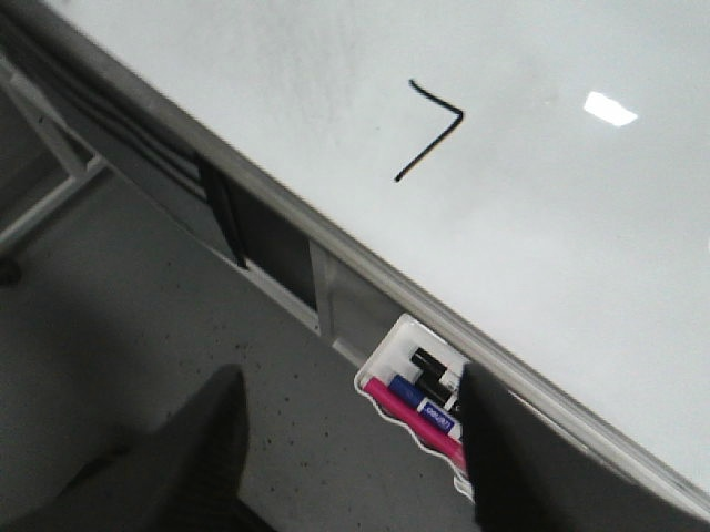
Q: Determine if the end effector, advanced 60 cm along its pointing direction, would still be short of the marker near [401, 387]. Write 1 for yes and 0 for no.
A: 0
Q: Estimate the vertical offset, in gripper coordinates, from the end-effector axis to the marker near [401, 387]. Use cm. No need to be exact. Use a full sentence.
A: The gripper's vertical error to the marker near [401, 387], expressed in its own frame, is 20 cm down.
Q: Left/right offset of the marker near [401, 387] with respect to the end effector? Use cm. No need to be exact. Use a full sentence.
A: The side offset from the fingertips to the marker near [401, 387] works out to 4 cm right.
